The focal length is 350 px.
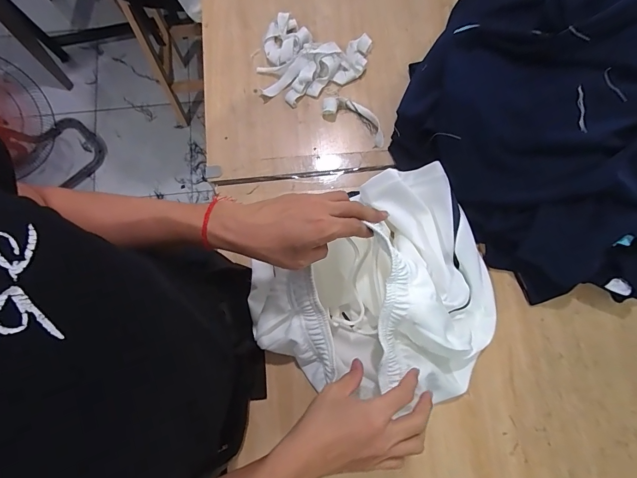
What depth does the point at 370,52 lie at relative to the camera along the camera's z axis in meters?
0.630

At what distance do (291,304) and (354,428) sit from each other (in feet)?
0.553

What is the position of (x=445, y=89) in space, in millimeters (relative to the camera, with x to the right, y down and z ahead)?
(201, -237, 551)

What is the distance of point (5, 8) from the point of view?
1.276 meters

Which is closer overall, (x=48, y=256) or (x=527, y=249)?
(x=48, y=256)

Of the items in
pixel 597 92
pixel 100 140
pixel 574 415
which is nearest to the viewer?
pixel 597 92

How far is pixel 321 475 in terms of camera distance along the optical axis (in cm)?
36.1

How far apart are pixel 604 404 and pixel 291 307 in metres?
0.494

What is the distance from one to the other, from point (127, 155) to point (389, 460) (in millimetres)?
1608

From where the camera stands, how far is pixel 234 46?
0.639 metres

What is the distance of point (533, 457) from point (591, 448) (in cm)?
8.6

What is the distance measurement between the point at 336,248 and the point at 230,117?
0.309m

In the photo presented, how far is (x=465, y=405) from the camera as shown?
0.526m

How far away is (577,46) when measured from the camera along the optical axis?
1.507ft

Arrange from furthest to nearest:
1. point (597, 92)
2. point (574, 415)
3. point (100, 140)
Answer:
point (100, 140) → point (574, 415) → point (597, 92)

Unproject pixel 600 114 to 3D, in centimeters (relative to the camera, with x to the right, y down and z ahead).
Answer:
(37.5, -16.6, 46.2)

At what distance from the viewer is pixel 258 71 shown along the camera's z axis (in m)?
0.623

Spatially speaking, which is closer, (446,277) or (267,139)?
(446,277)

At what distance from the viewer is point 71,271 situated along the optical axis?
26.3 centimetres

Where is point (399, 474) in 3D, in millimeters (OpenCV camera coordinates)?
(117, 339, 502)

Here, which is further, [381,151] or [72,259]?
[381,151]

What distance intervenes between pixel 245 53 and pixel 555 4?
49.1 centimetres

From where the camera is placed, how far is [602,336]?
539mm
